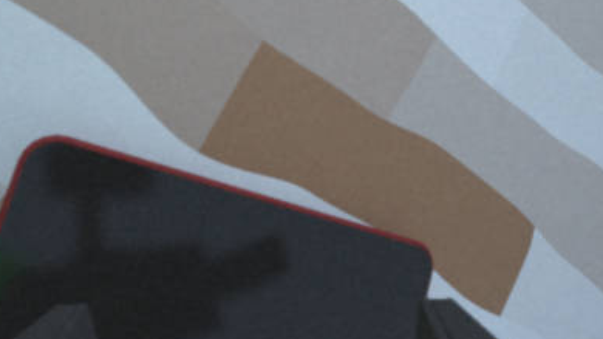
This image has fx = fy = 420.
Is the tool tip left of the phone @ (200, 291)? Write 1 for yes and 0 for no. 0
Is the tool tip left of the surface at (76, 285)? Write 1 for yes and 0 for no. 0
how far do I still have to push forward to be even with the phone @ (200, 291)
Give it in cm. The phone @ (200, 291) is 2.4 centimeters ahead.
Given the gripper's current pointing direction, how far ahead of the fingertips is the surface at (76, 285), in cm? The surface at (76, 285): 1.4 centimeters.
